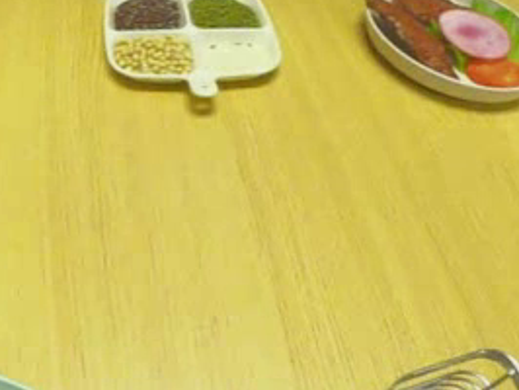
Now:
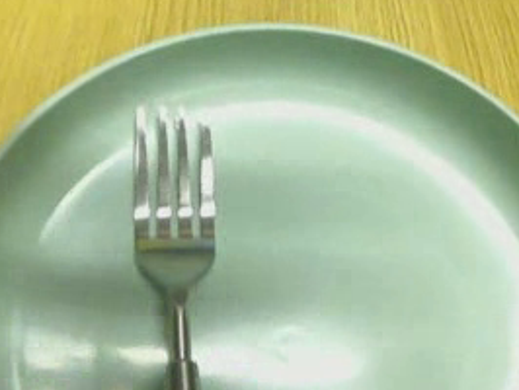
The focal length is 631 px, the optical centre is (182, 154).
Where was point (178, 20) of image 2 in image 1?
out of view
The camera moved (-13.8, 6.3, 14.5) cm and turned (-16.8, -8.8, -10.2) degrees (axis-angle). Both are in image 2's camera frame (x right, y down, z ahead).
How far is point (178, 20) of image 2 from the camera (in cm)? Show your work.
In image 1: out of view, so can't triangulate
Estimated depth ≈ 23.3 cm
